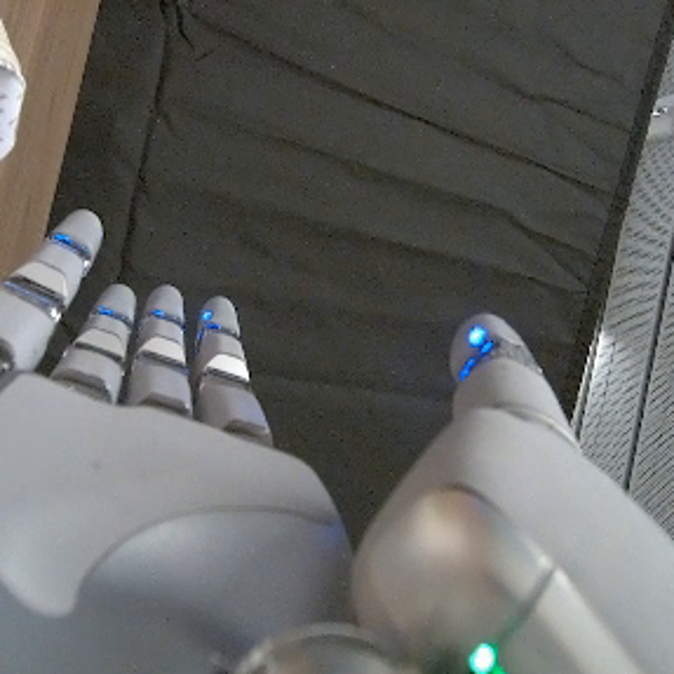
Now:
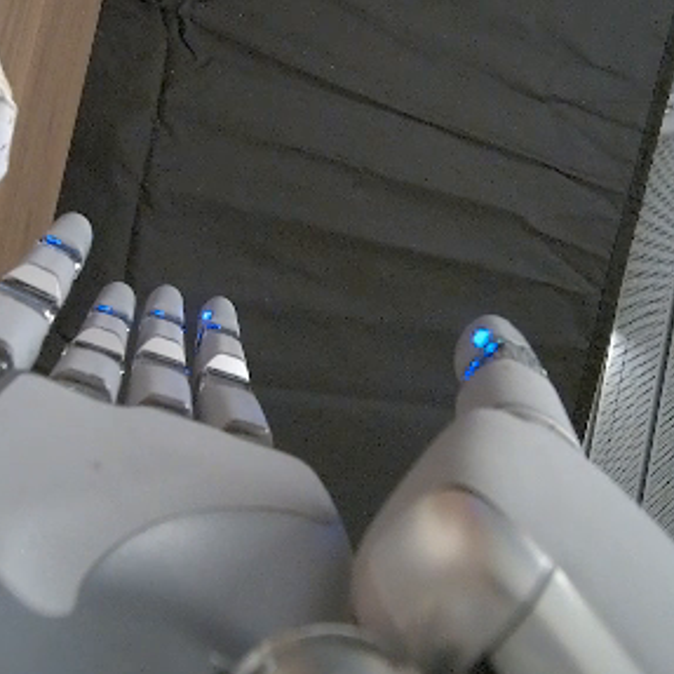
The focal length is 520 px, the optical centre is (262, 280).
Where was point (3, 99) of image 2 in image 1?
[14, 74]
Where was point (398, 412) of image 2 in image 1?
[387, 401]
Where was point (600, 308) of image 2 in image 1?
[586, 305]
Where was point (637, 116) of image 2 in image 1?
[625, 117]
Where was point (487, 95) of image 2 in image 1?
[479, 92]
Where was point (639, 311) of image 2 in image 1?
[628, 310]
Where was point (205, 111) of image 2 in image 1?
[202, 102]
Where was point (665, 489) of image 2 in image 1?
[649, 485]
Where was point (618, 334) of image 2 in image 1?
[607, 331]
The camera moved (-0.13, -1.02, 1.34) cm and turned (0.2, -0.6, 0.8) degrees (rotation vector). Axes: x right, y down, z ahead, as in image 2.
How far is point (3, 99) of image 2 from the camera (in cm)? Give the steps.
In image 1: (14, 74)
Lens distortion: small, but non-square pixels can throw off triangulation
Estimated depth ≈ 17.6 cm
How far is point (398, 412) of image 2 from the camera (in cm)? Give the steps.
In image 1: (387, 401)
Lens distortion: small, but non-square pixels can throw off triangulation
Estimated depth ≈ 75.2 cm
